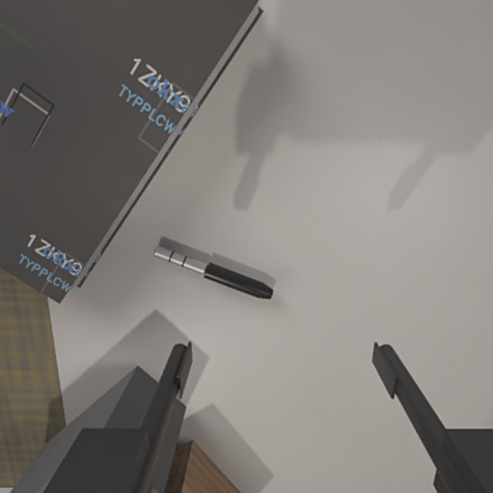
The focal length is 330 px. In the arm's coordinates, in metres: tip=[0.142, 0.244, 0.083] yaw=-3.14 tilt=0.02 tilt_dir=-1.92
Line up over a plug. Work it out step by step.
Plug: at (217, 274)
Where the gripper would land: (273, 285)
Error right in the image ≈ -0.032 m
Error up in the image ≈ 0.010 m
Image right, in the arm's axes = (cos(yaw), sin(yaw)) = (cos(-3.14), sin(-3.14)) = (-1.000, -0.002)
Image up, in the arm's axes = (-sin(yaw), cos(yaw)) = (0.002, -1.000)
Move = error right × image right + error up × image up = -0.032 × (-1.000, -0.002) + 0.010 × (0.002, -1.000) = (0.032, -0.010) m
Goal = tip + move = (0.142, 0.244) + (0.032, -0.010) = (0.174, 0.234) m
Length of the move = √(0.032² + (-0.010)²) = 0.034 m
Lined up already (within 0.02 m)? 0.034 ≥ 0.02, so no
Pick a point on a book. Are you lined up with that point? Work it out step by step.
Book: at (62, 116)
Where the gripper would land: (273, 285)
Error right in the image ≈ -0.096 m
Error up in the image ≈ 0.089 m
Image right, in the arm's axes = (cos(yaw), sin(yaw)) = (cos(-3.14), sin(-3.14)) = (-1.000, -0.002)
Image up, in the arm's axes = (-sin(yaw), cos(yaw)) = (0.002, -1.000)
Move = error right × image right + error up × image up = -0.096 × (-1.000, -0.002) + 0.089 × (0.002, -1.000) = (0.096, -0.089) m
Goal = tip + move = (0.142, 0.244) + (0.096, -0.089) = (0.238, 0.155) m
Length of the move = √(0.096² + (-0.089)²) = 0.131 m
Lined up (within 0.02 m)? 0.131 ≥ 0.02, so no
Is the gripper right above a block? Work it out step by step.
Block: at (108, 414)
Where the gripper would land: (273, 285)
Error right in the image ≈ -0.086 m
Error up in the image ≈ -0.056 m
Image right, in the arm's axes = (cos(yaw), sin(yaw)) = (cos(-3.14), sin(-3.14)) = (-1.000, -0.002)
Image up, in the arm's axes = (-sin(yaw), cos(yaw)) = (0.002, -1.000)
Move = error right × image right + error up × image up = -0.086 × (-1.000, -0.002) + (-0.056) × (0.002, -1.000) = (0.086, 0.056) m
Goal = tip + move = (0.142, 0.244) + (0.086, 0.056) = (0.228, 0.300) m
Length of the move = √(0.086² + 0.056²) = 0.103 m
Lined up (within 0.02 m)? 0.103 ≥ 0.02, so no
